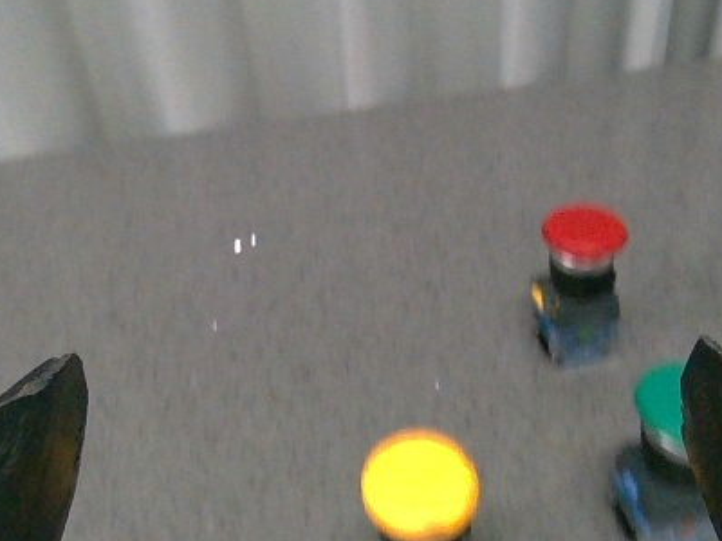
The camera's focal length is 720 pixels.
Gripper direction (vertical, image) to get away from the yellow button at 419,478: up.
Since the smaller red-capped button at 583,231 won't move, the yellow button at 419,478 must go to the right in the image to meet it.
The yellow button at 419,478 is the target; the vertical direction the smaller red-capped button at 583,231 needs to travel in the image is down.
